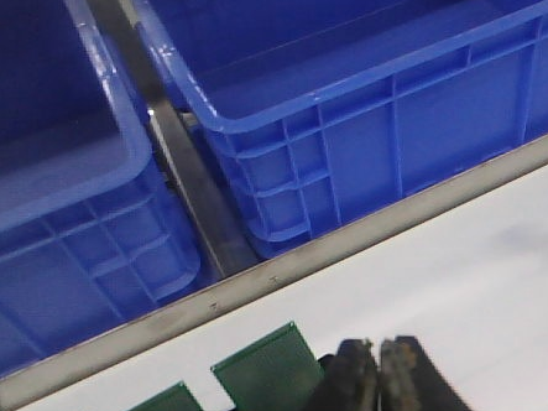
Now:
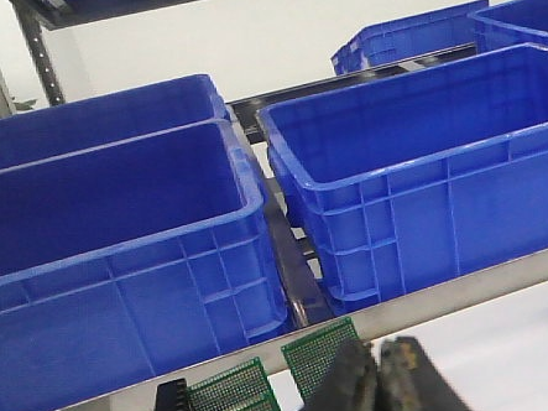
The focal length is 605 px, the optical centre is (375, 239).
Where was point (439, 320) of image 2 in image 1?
[380, 247]
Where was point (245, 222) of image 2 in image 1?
[131, 182]
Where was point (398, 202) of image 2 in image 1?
[332, 130]
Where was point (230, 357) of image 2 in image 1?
[138, 324]
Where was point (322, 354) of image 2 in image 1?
[261, 367]
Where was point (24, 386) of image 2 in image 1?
out of view
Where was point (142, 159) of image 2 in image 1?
out of view
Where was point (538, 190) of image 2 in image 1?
[496, 93]
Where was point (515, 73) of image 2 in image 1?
out of view
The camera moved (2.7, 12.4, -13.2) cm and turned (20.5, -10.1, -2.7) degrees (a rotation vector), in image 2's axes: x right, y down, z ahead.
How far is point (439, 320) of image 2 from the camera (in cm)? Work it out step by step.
Same point in image 1: (380, 247)
Lens distortion: small
Without the rotation = (380, 247) rotated by (-20.5, 10.1, 2.7) degrees = (488, 480)
Disparity in y = 480 - 320 = 160 px
Pixels from centre = 480 - 239 = 241 px
Depth = (focal length · move down - pixels from centre · move ahead) / disparity = (605 · 12.4 - 241 · (-13.2)) / 160 = (7502 - (-3181.2)) / 160 = 10683.2 / 160 = 66.8 cm
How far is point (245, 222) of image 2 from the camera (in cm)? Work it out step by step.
Same point in image 1: (131, 182)
Lens distortion: small
Without the rotation = (131, 182) rotated by (-20.5, 10.1, 2.7) degrees = (242, 391)
Disparity in y = 391 - 222 = 169 px
Pixels from centre = 391 - 239 = 152 px
Depth = (focal length · move down - pixels from centre · move ahead) / disparity = (605 · 12.4 - 152 · (-13.2)) / 169 = (7502 - (-2006.4)) / 169 = 9508.4 / 169 = 56.3 cm
